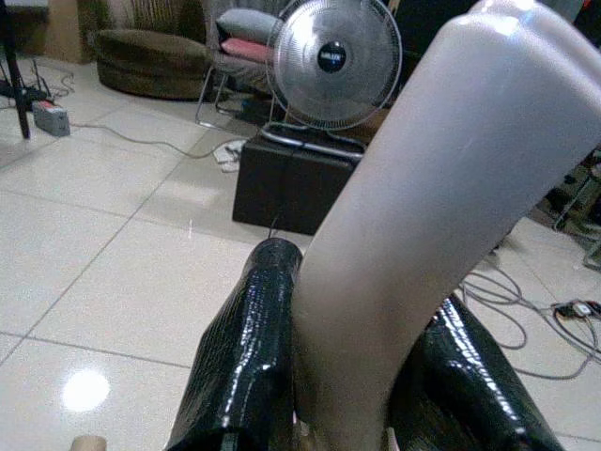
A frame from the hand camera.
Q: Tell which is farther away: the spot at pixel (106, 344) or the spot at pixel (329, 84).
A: The spot at pixel (329, 84)
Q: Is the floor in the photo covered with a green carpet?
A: No, it is not.
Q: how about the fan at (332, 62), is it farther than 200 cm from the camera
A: No
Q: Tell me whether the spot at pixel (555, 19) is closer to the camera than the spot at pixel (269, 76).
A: Yes
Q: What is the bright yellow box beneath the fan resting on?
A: The box beneath the fan is black rather than yellow, and it rests on the tiled floor.
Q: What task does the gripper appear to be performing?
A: Holding a pale bottle-like object
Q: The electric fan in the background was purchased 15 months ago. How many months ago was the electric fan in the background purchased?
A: The electric fan was purchased 15 months ago.
